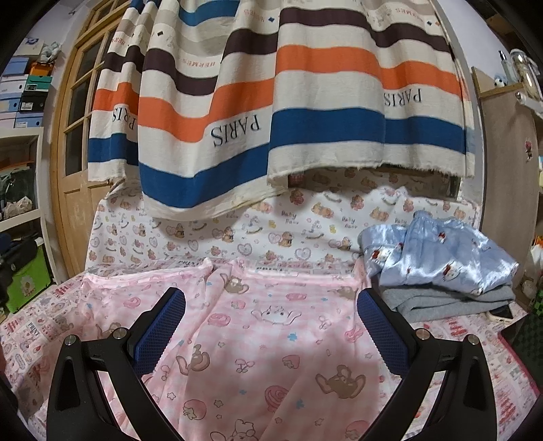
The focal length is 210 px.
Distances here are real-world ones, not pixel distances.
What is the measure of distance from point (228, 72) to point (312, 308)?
0.406 m

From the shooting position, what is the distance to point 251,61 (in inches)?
12.55

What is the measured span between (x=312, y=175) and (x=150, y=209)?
15.52 inches

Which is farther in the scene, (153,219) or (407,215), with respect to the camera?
(153,219)

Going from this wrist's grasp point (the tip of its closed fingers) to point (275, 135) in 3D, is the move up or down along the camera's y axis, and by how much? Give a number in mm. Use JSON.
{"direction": "up", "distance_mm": 189}

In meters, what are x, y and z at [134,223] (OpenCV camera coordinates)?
(-0.381, -0.015, 0.488)

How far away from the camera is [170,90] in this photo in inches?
12.75

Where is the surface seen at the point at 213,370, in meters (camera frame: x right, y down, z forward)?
(-0.054, 0.132, 0.156)

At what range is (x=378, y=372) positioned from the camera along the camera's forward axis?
151mm

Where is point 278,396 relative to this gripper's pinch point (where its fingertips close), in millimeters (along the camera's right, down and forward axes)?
(4, 106, 5)

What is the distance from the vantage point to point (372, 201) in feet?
1.327

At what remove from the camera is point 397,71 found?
0.316 m

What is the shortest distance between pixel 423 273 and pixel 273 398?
22.0cm

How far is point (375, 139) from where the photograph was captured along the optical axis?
322 mm

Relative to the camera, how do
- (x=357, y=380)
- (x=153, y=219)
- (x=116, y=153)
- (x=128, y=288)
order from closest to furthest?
1. (x=357, y=380)
2. (x=128, y=288)
3. (x=116, y=153)
4. (x=153, y=219)

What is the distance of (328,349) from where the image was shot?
7.34 inches

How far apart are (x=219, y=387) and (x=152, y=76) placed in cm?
52.8

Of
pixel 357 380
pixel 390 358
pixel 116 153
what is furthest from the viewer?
pixel 116 153

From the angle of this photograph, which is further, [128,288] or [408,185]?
[408,185]

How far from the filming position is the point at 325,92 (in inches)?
12.04

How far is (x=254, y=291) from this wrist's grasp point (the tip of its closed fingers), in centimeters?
19.7

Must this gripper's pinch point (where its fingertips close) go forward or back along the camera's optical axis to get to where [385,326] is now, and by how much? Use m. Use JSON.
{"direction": "back", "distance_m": 0.054}

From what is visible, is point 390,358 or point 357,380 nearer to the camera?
point 390,358

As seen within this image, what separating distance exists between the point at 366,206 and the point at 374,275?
0.594 ft

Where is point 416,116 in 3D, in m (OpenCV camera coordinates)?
(0.305, -0.237, 0.312)

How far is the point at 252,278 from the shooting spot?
1.191ft

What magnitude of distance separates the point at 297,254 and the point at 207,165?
26.7 centimetres
